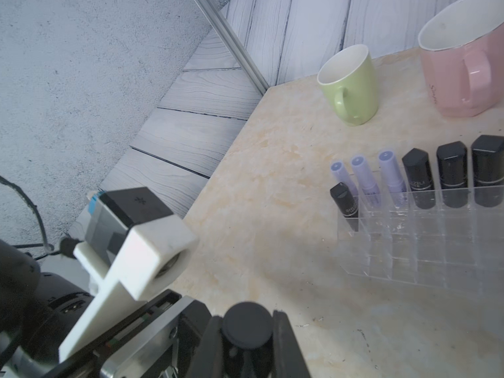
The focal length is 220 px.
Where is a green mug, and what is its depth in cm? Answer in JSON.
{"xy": [351, 84], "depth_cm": 34.5}
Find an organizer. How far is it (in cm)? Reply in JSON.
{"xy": [425, 252], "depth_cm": 24.4}
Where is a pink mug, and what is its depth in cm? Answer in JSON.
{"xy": [466, 67], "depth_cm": 22.7}
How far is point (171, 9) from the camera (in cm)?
57.2
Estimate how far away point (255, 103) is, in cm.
75.5
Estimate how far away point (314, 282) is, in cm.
30.6
